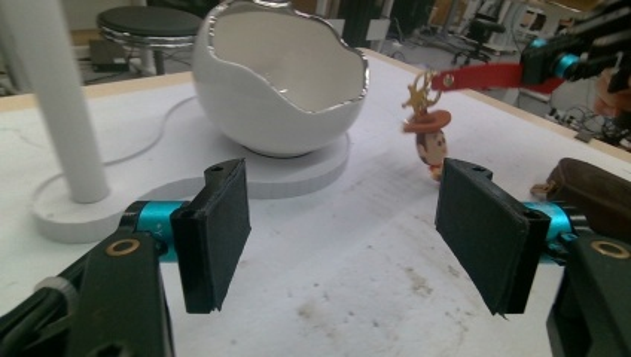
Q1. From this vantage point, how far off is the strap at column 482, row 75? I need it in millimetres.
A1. 255 mm.

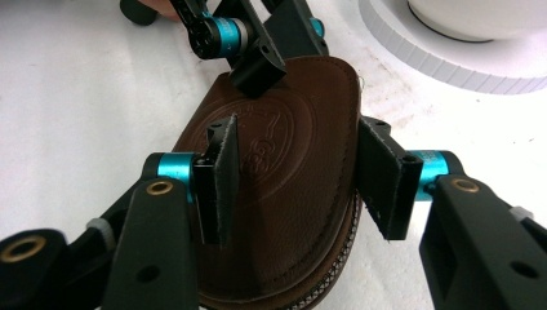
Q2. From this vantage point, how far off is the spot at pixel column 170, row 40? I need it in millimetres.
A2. 196 mm.

